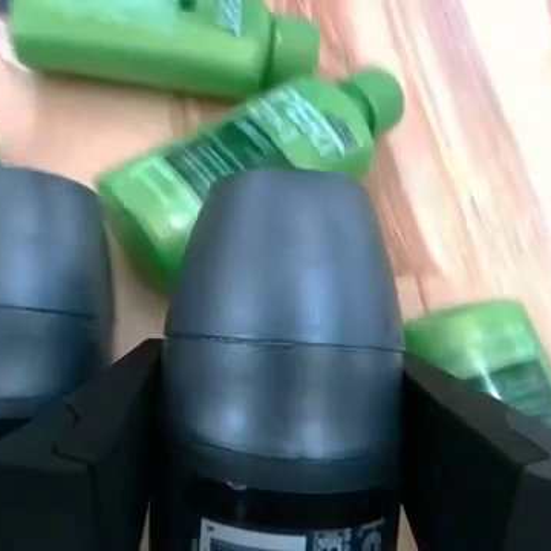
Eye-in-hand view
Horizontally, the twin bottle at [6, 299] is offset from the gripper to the left.
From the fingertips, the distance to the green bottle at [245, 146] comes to 6.0 centimetres.
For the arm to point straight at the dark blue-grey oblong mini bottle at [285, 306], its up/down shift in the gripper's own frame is 2.4 centimetres up.
